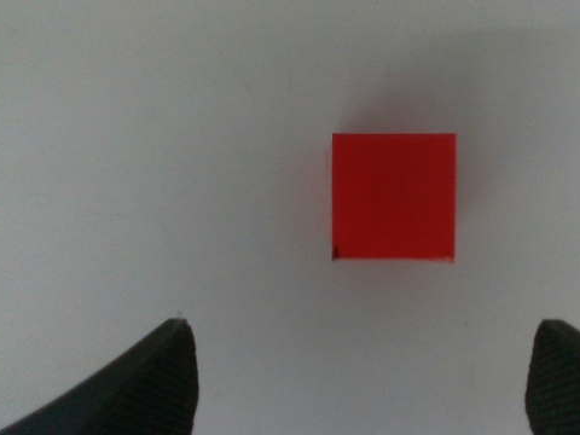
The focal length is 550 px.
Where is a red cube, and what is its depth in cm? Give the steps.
Location: (393, 168)
Edges: (393, 134), (393, 257)
Apparent size = 257 - 134 = 123 px
Real size ≈ 4.8 cm
Distance = focal length × real size / apparent size = 550 × 4.8 / 123 = 21.5 cm
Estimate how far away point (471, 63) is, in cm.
25.8
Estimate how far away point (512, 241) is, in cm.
26.6
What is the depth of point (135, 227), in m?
0.261
